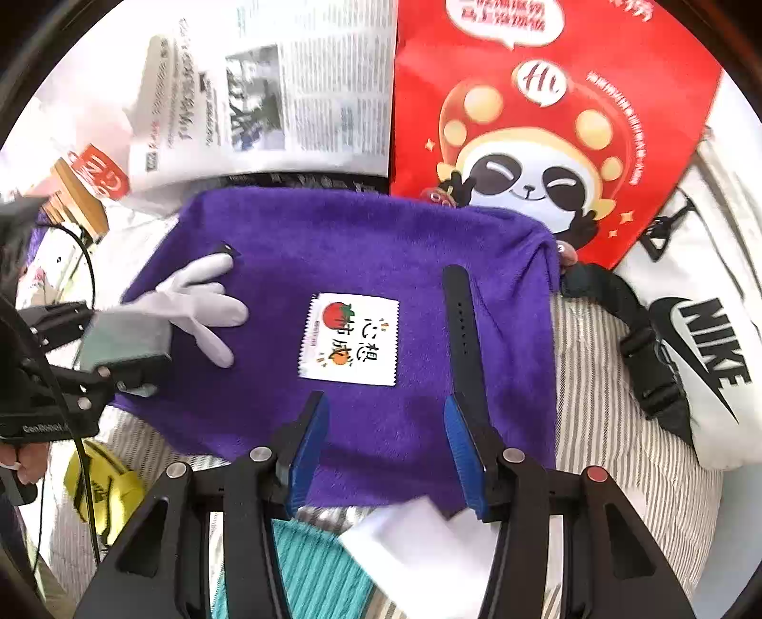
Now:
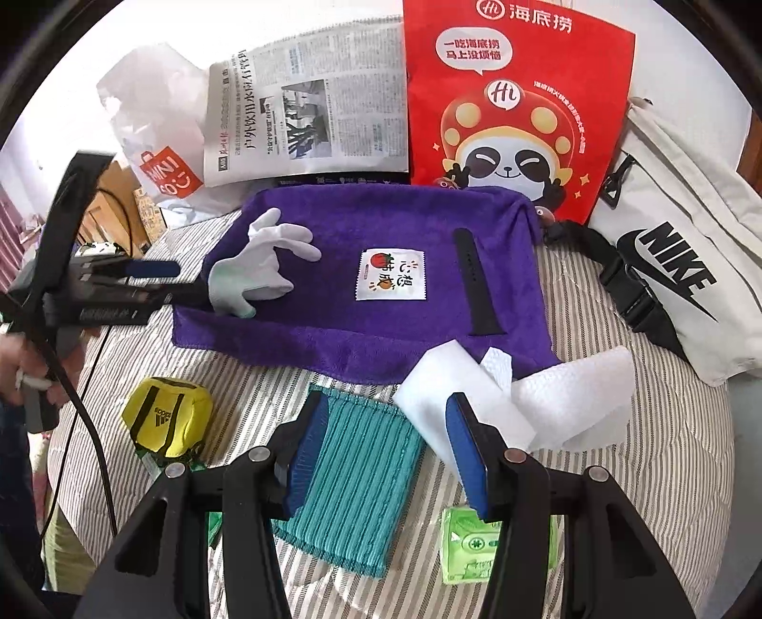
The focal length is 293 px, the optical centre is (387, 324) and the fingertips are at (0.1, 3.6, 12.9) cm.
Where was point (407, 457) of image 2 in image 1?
[357, 595]
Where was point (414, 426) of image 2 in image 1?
[363, 569]
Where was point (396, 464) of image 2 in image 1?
[345, 601]
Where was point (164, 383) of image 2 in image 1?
[96, 452]
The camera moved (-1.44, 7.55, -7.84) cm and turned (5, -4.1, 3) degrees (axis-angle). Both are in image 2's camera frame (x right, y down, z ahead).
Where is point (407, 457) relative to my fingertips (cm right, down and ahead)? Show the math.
Same point in image 1: (357, 595)
Lens distortion: too large to triangulate
Estimated depth ≈ 17.4 cm
Right of the camera ≈ 1.3 cm
Down from the camera ≈ 8.6 cm
From the fingertips = (right, down, depth) − fingertips = (1.3, 8.6, 17.4) − (0.1, 3.6, 12.9) = (1.2, 5.0, 4.5) cm
If I closed now, would that point be between the fingertips? no
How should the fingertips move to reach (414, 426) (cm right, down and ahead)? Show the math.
Same point in image 1: (363, 569)
Lens distortion: too large to triangulate
Estimated depth ≈ 18.8 cm
Right of the camera ≈ 1.8 cm
Down from the camera ≈ 6.9 cm
From the fingertips = (right, down, depth) − fingertips = (1.8, 6.9, 18.8) − (0.1, 3.6, 12.9) = (1.7, 3.3, 5.9) cm
If I closed now, would that point be between the fingertips? no
